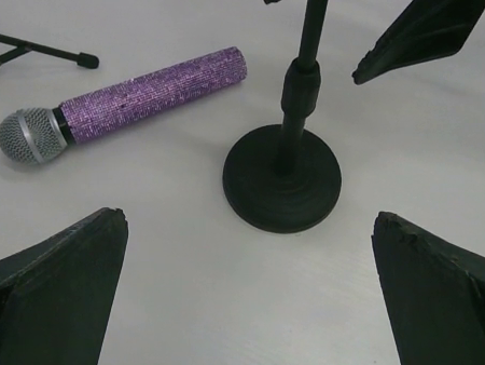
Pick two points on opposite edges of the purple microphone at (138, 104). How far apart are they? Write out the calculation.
Actual size ≈ 23.6 cm
Edge pixels: (0, 145), (246, 72)
Apparent size = √((246 - 0)² + (145 - 72)²) = 257 px
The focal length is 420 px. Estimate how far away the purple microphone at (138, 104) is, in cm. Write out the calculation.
Distance = focal length · actual size / apparent size = 420 · 23.6 / 257 = 38.6 cm
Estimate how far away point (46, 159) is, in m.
0.377
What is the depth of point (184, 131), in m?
0.418
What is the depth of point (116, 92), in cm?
39.1
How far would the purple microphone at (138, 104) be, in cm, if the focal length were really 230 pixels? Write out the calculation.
Distance = focal length · actual size / apparent size = 230 · 23.6 / 257 = 21.1 cm
